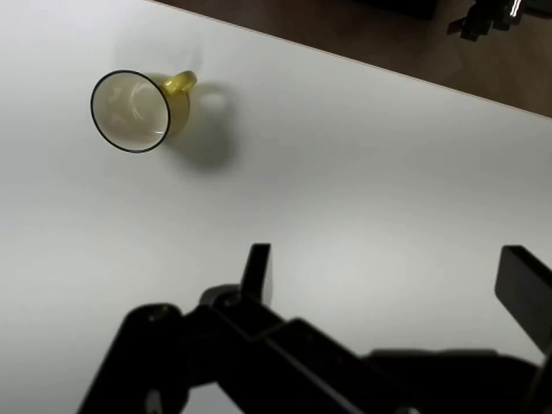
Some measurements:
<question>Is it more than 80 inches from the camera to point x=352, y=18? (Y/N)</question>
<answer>N.</answer>
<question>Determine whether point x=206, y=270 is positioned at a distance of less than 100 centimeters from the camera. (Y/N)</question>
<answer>Y.</answer>
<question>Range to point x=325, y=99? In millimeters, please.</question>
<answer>568</answer>
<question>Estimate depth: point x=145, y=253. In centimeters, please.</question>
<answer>68.9</answer>
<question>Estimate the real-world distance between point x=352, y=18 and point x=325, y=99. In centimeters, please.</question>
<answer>77.8</answer>
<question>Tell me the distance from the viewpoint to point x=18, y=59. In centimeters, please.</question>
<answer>61.3</answer>
